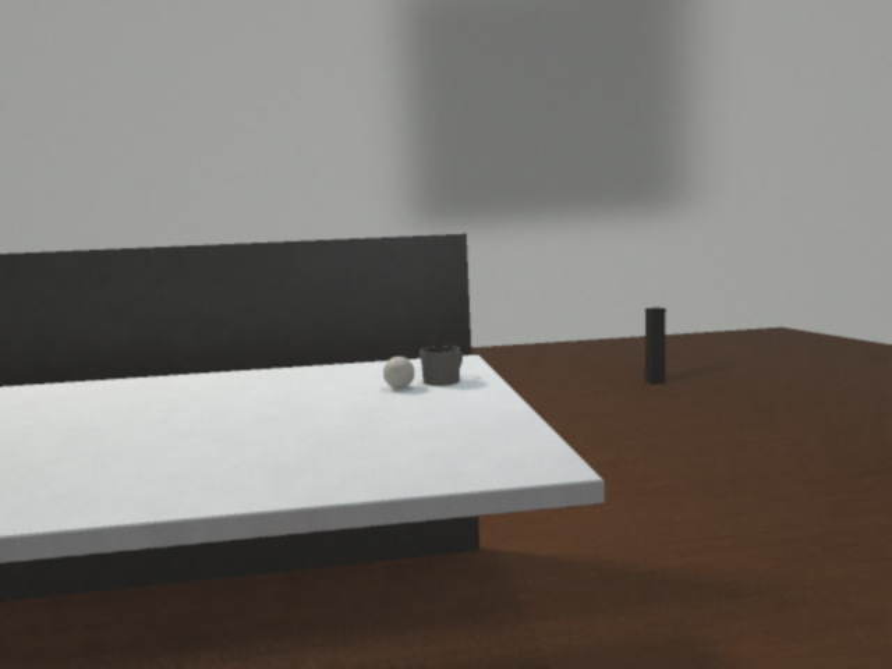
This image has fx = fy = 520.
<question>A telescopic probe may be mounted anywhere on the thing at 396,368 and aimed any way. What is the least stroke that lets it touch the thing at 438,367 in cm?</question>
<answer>2.2</answer>
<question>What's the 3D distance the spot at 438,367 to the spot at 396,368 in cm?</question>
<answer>9.0</answer>
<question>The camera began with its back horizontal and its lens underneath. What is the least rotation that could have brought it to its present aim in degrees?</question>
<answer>82</answer>
